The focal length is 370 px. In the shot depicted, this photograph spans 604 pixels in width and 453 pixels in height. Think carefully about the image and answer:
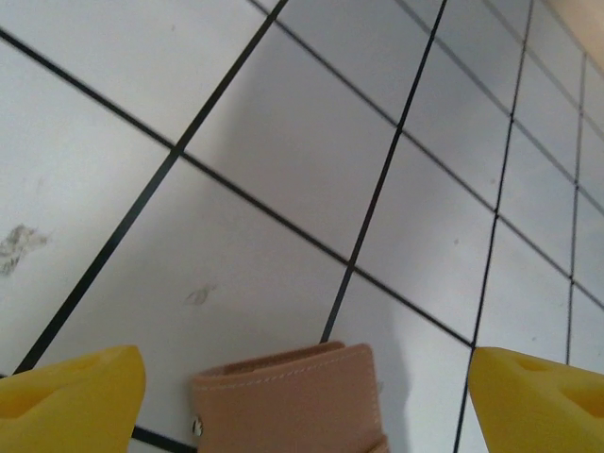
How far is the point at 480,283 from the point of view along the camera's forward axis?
9.43 inches

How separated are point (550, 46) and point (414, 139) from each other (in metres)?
0.272

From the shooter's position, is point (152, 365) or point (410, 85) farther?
point (410, 85)

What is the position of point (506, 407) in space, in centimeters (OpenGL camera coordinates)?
(4.3, -3.8, -7.8)

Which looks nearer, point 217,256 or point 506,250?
point 217,256

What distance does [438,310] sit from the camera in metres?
0.215

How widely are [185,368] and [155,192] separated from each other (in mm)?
69

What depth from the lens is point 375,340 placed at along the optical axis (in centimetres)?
18.8

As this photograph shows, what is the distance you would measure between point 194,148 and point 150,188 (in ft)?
0.088

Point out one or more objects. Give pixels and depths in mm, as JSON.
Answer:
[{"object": "tiled table", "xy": [283, 169], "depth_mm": 183}, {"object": "card holder", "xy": [288, 401], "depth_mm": 144}]

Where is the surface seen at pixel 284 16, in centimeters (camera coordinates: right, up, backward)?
(-0.9, 11.8, -20.7)

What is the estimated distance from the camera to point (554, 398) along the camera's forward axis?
0.214 ft

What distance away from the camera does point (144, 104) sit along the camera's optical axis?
156mm

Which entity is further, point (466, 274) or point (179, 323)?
point (466, 274)

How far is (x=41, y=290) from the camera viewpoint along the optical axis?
12.4 centimetres

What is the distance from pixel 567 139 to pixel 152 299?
395mm

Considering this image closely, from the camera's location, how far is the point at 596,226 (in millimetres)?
343

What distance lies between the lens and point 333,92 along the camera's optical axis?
213mm
